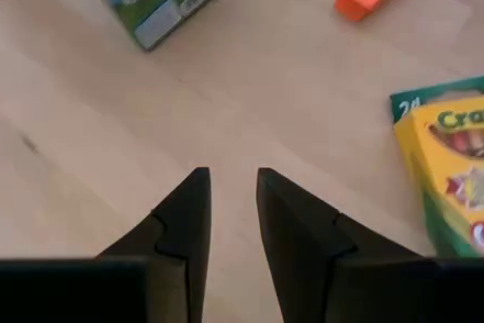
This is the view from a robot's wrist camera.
With respect to the fingers, the crayon box seen at <477, 143> is located on the right.
The estimated depth of the crayon box seen at <477, 143> from the camera is 17.2 cm.
